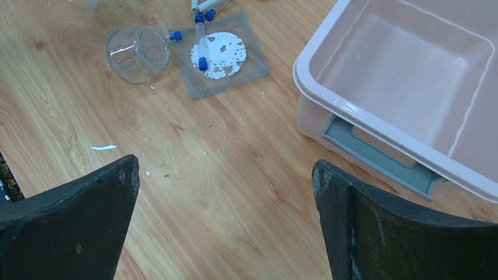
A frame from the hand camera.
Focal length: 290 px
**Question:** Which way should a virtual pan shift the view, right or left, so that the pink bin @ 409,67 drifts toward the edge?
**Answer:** left

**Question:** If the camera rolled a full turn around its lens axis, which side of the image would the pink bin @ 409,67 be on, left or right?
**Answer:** right

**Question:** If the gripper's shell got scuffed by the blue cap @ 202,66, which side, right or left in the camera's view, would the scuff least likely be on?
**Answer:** right

